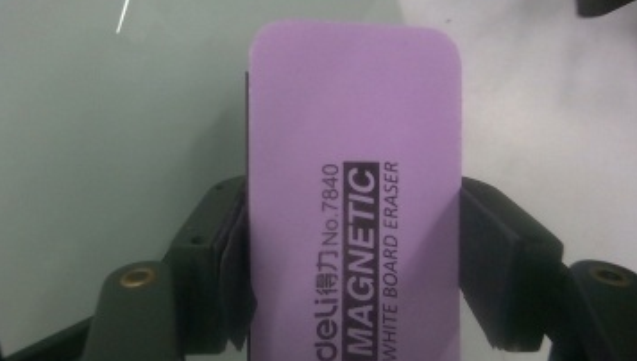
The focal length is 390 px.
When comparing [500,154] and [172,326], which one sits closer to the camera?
[172,326]

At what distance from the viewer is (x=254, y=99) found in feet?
0.265

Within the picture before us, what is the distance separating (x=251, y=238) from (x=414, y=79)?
4.8cm

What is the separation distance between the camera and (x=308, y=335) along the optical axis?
75 mm

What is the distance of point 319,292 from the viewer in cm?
7.6

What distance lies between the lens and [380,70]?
0.084 meters

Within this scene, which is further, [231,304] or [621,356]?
[231,304]

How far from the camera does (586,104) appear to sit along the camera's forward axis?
9.44 inches

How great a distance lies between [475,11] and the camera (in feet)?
0.963

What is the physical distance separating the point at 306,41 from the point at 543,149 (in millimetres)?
193

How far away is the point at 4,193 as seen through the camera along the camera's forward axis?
0.222 meters

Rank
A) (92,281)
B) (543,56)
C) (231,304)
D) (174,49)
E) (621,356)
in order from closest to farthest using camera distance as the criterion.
(621,356) < (231,304) < (92,281) < (174,49) < (543,56)

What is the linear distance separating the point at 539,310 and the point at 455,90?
1.84 inches

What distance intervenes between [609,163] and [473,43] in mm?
117

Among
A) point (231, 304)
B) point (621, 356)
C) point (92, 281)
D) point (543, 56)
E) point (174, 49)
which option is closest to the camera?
point (621, 356)

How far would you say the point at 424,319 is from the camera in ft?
0.258

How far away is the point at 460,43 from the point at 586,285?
24.8 centimetres

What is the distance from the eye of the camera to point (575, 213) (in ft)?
0.662

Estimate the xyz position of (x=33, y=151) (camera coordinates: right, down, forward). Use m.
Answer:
(-0.179, -0.019, 0.238)

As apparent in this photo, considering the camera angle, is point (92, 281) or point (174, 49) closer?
point (92, 281)

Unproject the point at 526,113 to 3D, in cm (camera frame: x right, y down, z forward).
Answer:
(12.7, -4.1, 23.8)

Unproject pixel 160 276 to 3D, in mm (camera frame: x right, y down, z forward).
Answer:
(-26, 16, 64)
